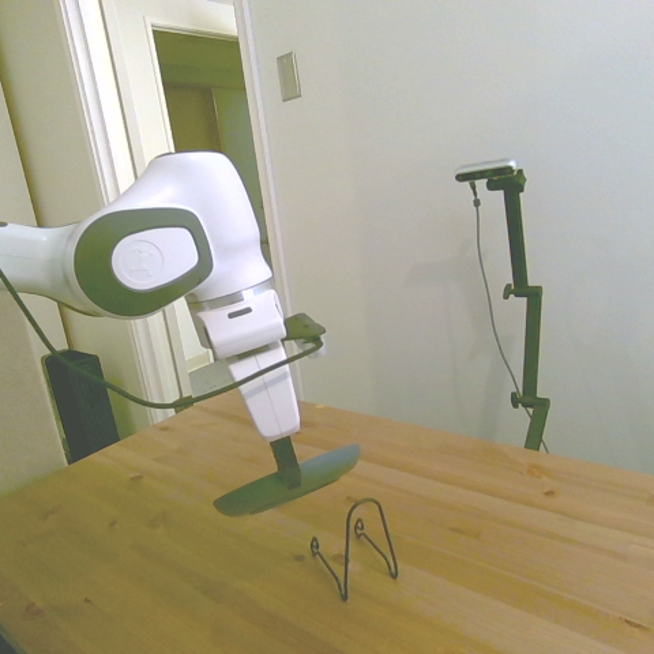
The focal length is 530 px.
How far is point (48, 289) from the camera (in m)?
0.491
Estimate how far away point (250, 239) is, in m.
0.473
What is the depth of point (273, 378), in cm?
43.3
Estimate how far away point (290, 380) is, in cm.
43.6
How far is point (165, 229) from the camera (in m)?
0.416
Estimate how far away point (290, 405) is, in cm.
43.7
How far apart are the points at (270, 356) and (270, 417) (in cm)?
5.0
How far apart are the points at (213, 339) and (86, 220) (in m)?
0.133
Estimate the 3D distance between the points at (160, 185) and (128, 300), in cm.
10.0
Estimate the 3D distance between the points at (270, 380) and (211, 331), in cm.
6.6
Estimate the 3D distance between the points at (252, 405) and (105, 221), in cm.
18.2
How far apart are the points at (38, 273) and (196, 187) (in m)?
0.172
